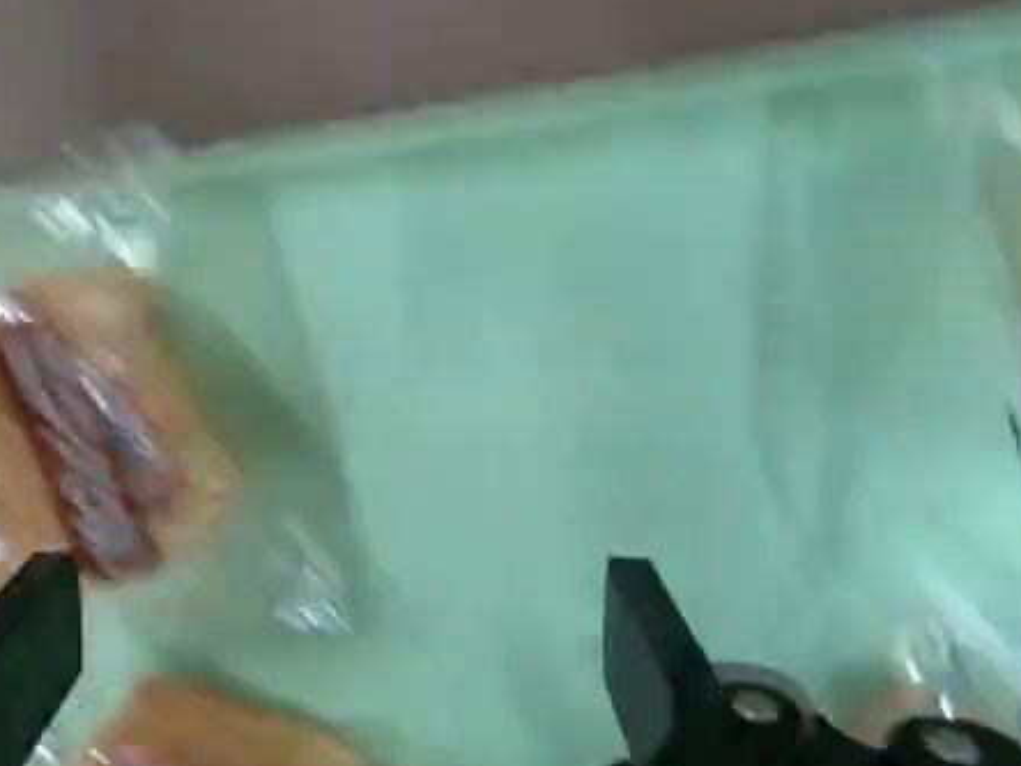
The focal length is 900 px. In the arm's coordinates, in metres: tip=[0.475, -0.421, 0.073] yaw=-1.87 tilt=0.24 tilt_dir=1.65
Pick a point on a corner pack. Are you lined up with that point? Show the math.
Corner pack: pixel (1, 440)
Going straight down, the gripper lands at: (431, 417)
Error right in the picture: about -0.092 m
Error up in the picture: about 0.004 m
Picture right, in the arm's axes = (cos(yaw), sin(yaw)) = (cos(-1.87), sin(-1.87)) = (-0.295, -0.956)
Picture up, in the arm's axes = (-sin(yaw), cos(yaw)) = (0.956, -0.295)
Move = error right * picture right + error up * picture up = -0.092 * (-0.295, -0.956) + 0.004 * (0.956, -0.295) = (0.031, 0.087) m
New position = tip + move = (0.475, -0.421) + (0.031, 0.087) = (0.506, -0.334) m
Distance to move = sqrt(0.031^2 + 0.087^2) = 0.092 m
Lined up (within 0.02 m)? 0.092 >= 0.02, so no
